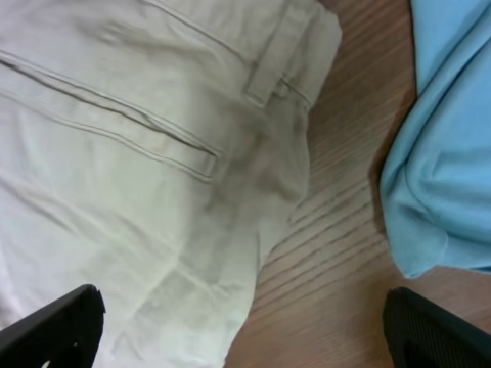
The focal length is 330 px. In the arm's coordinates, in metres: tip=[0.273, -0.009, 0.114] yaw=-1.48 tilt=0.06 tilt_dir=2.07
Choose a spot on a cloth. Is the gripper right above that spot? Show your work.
Cloth: pixel (115, 165)
Spot straight below the gripper: (254, 151)
Gap right in the picture ≈ -0.091 m
Gap up in the picture ≈ -0.011 m
Picture right, in the arm's axes = (cos(yaw), sin(yaw)) = (cos(-1.48), sin(-1.48)) = (0.091, -0.996)
Picture up, in the arm's axes = (-sin(yaw), cos(yaw)) = (0.996, 0.091)
Move = gap right * picture right + gap up * picture up = -0.091 * (0.091, -0.996) + (-0.011) * (0.996, 0.091) = (-0.019, 0.090) m
Target = tip + move = (0.273, -0.009) + (-0.019, 0.090) = (0.254, 0.081) m
Distance to move = sqrt((-0.019)^2 + 0.090^2) = 0.092 m
Lined up (within 0.02 m)? 0.092 >= 0.02, so no
